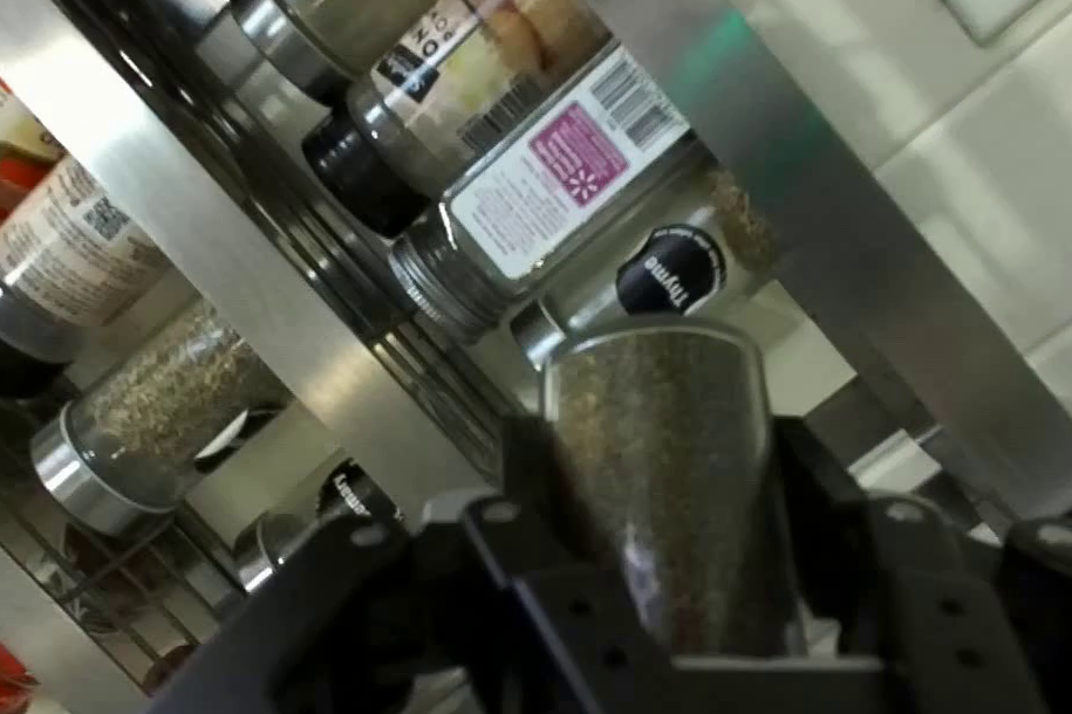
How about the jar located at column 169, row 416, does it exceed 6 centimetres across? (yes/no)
No.
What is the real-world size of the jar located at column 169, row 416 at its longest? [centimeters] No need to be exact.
7 centimetres.
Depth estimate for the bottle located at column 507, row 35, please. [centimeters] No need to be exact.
25 centimetres.
